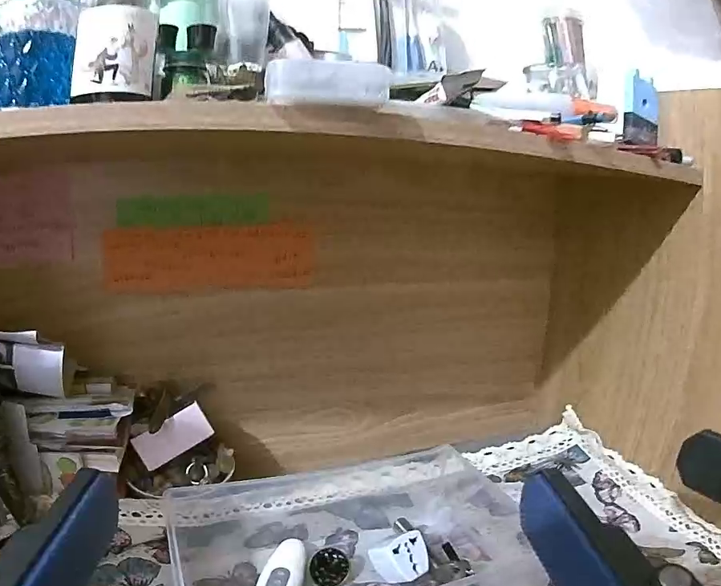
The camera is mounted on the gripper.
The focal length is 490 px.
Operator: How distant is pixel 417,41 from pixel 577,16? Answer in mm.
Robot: approximately 211 millimetres
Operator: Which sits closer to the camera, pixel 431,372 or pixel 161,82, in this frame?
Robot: pixel 161,82
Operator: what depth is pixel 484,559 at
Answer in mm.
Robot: approximately 375 millimetres
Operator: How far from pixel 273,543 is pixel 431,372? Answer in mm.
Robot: approximately 276 millimetres
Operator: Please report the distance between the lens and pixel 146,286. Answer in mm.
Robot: approximately 438 millimetres
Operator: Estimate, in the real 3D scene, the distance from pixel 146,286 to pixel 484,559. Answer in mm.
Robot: approximately 399 millimetres
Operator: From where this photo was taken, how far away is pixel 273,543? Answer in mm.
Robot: approximately 383 millimetres
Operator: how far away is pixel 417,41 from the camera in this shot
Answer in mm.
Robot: approximately 449 millimetres
